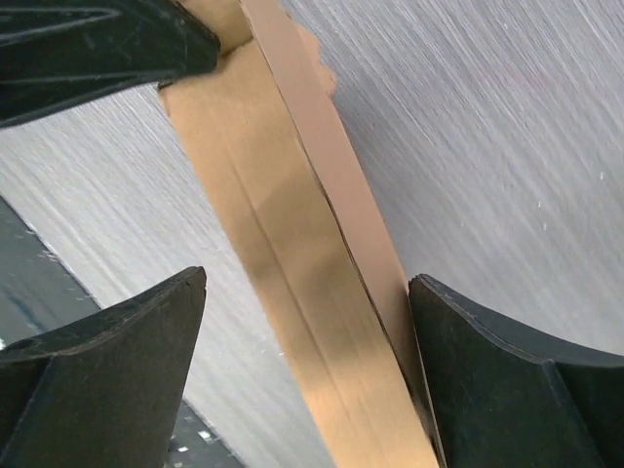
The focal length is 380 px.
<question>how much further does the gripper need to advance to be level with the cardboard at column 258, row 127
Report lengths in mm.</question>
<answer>45 millimeters</answer>
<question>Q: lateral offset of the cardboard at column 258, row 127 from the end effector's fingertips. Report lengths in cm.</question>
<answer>1.9 centimeters to the left</answer>
